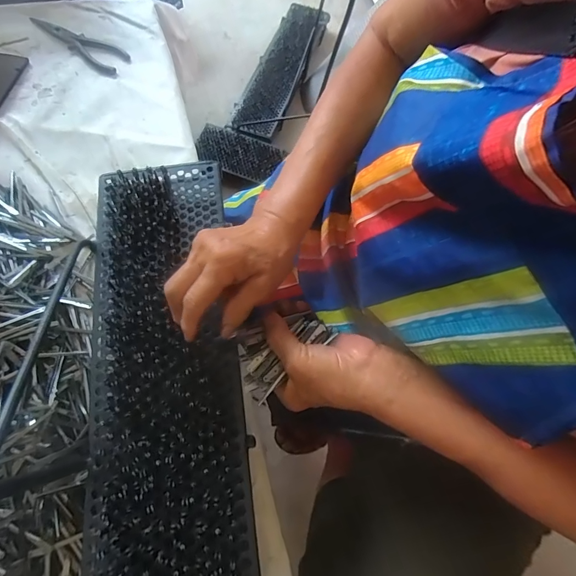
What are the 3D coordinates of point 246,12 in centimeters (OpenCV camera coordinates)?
(-16.4, -108.5, 136.6)

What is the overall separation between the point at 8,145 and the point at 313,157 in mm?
448

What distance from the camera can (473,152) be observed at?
0.177 metres

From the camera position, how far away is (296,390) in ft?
1.121

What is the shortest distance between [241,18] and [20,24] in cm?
104.4

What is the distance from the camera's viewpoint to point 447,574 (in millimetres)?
412

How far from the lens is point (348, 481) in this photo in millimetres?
534

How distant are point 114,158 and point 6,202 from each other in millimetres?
153

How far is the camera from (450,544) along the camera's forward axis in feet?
1.405

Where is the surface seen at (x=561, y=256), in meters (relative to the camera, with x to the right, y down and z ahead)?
(0.126, -0.018, 0.201)

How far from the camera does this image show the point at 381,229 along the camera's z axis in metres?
0.298

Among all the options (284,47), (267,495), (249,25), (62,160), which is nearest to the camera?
(267,495)

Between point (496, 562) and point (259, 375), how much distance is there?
27.7cm

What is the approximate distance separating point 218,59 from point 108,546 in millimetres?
1390

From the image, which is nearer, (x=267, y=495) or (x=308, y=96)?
(x=267, y=495)

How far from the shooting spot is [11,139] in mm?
478

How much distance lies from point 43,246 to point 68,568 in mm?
331

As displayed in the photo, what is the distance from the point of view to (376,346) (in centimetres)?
34.6

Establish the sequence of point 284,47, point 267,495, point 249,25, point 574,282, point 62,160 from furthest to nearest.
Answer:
1. point 249,25
2. point 284,47
3. point 62,160
4. point 267,495
5. point 574,282

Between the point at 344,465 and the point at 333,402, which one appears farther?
the point at 344,465

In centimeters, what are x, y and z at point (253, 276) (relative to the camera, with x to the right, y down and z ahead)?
(-3.1, -1.2, 31.5)

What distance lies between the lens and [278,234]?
12.96 inches

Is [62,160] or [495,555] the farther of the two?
[62,160]
